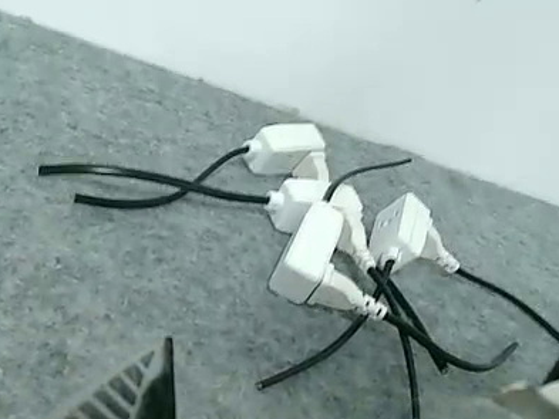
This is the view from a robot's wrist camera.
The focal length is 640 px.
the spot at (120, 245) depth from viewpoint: 299 mm
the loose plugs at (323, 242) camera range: 322 mm
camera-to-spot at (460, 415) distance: 327 mm
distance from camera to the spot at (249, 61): 467 mm
